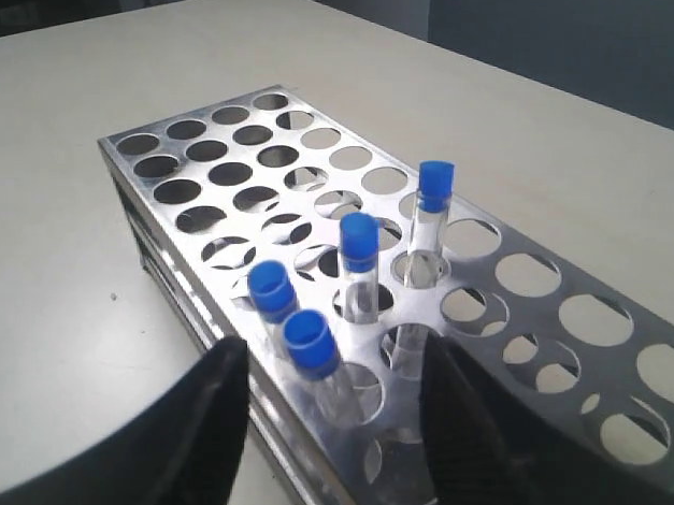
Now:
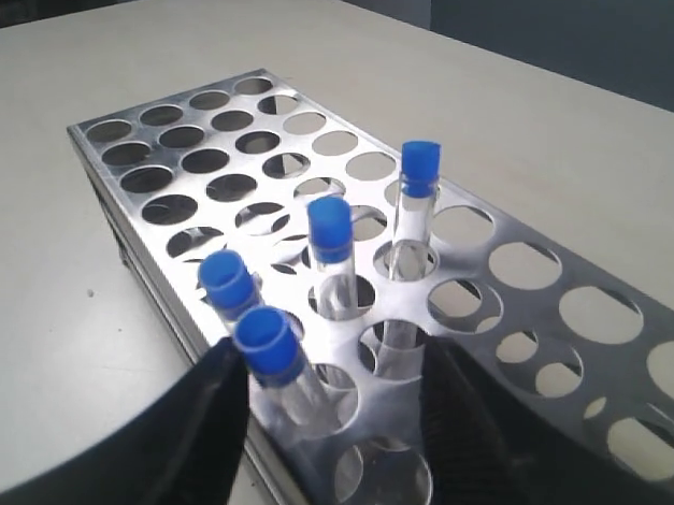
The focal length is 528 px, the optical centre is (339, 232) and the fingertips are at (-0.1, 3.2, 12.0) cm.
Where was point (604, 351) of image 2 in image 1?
[599, 353]
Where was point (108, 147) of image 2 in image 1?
[138, 160]
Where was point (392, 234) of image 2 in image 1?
[408, 245]
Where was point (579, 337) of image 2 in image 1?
[577, 340]
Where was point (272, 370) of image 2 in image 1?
[313, 365]
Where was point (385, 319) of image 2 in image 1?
[402, 323]
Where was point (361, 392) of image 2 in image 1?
[385, 387]
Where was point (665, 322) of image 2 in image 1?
[653, 327]
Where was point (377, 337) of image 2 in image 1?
[391, 339]
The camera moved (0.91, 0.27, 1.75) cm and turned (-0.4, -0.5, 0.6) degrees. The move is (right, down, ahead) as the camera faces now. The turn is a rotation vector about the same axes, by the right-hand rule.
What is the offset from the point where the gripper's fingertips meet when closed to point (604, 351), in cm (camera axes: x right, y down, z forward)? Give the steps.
In image 1: (599, 353)
Lens distortion: small
Without the rotation = (599, 353) rotated by (0.4, 0.5, -0.6) degrees = (606, 347)
Parallax in y = 347 − 351 = -4 px, too small to triangulate
Depth ≈ 14.0 cm
Right of the camera = (x − centre x) × depth ÷ focal length = (604 − 339) × 14.0 ÷ 528 = 7.0 cm
Down from the camera = (y − centre y) × depth ÷ focal length = (351 − 232) × 14.0 ÷ 528 = 3.2 cm
Offset = (right, down, depth) − fingertips = (7.0, 3.2, 14.0) − (-0.1, 3.2, 12.0) = (7.1, 0.0, 2.0) cm
Between the fingers? no
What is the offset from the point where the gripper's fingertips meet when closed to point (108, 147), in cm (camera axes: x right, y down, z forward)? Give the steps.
In image 1: (138, 160)
Lens distortion: small
Without the rotation = (138, 160) rotated by (0.4, 0.5, -0.6) degrees = (142, 159)
Parallax in x = 142 − 108 = 34 px
Pixels from centre = 142 − 339 = -197 px
Depth = (focal length × move right − pixels from centre × move ahead) ÷ parallax = (528 × 0.91 − (-197) × 1.75) ÷ 34 = (480.48 − (-344.75)) ÷ 34 = 825.23 ÷ 34 = 24.3 cm
Right of the camera = (x − centre x) × depth ÷ focal length = (108 − 339) × 24.3 ÷ 528 = -10.6 cm
Down from the camera = (y − centre y) × depth ÷ focal length = (147 − 232) × 24.3 ÷ 528 = -3.9 cm
Offset = (right, down, depth) − fingertips = (-10.6, -3.9, 24.3) − (-0.1, 3.2, 12.0) = (-10.5, -7.1, 12.3) cm
Between the fingers? no
